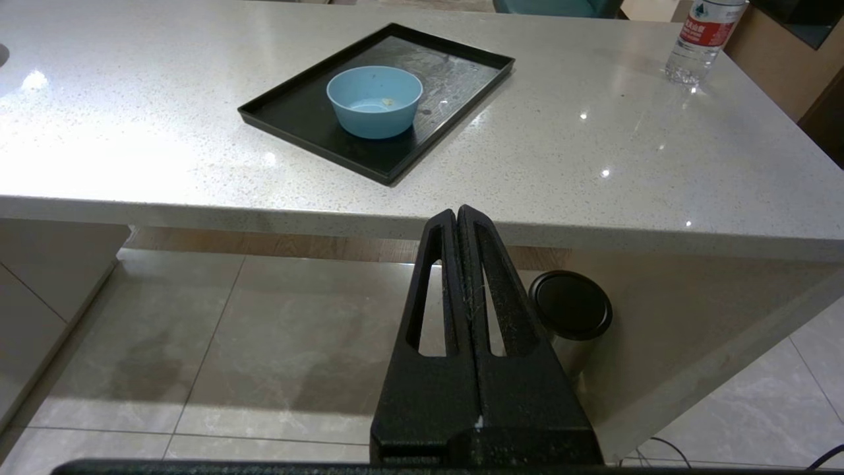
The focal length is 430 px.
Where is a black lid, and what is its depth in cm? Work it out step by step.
Position in the image: (570, 299)
Edge pixels: (533, 281), (606, 327)
Size in the image = √((606 - 533)² + (327 - 281)²) = 86 px
True size ≈ 20.0 cm
Depth = focal length · true size / size in the image = 430 · 20.0 / 86 = 100.0 cm
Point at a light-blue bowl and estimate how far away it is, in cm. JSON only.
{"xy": [373, 93], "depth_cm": 60.3}
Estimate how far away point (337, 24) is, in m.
0.793
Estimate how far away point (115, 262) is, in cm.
144.4
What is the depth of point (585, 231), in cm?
47.3
